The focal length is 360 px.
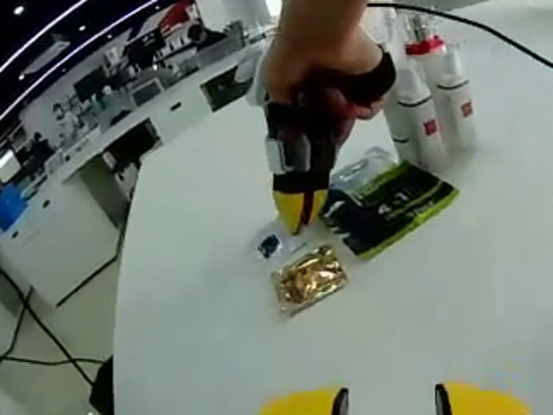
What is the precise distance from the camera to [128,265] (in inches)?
21.13

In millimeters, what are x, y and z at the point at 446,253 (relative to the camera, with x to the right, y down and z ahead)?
(135, 37, 264)

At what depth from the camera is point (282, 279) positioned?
0.33m

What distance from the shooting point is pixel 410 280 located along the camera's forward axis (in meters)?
0.26

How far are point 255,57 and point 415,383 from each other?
32.0 centimetres

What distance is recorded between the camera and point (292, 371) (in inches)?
9.84

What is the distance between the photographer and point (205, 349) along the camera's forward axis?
31.3 centimetres

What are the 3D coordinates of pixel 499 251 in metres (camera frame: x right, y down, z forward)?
(0.169, 0.034, 0.237)

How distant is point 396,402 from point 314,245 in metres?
0.19

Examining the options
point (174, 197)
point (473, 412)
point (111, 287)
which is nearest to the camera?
point (473, 412)

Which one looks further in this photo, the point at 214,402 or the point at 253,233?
the point at 253,233

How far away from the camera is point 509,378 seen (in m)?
0.16

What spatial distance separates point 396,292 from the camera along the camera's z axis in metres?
0.26

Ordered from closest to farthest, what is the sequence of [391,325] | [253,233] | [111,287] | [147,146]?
1. [391,325]
2. [253,233]
3. [111,287]
4. [147,146]

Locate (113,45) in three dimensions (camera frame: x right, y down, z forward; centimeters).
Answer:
(-283.9, -253.6, 503.5)

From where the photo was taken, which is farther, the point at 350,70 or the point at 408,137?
the point at 408,137

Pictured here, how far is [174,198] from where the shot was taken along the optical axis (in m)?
0.66

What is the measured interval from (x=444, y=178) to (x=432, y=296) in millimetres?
151

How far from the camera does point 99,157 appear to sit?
2930 millimetres

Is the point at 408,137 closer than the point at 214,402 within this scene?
No

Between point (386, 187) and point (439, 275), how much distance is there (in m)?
0.14

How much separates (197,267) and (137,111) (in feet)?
9.52

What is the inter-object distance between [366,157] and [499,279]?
0.814ft
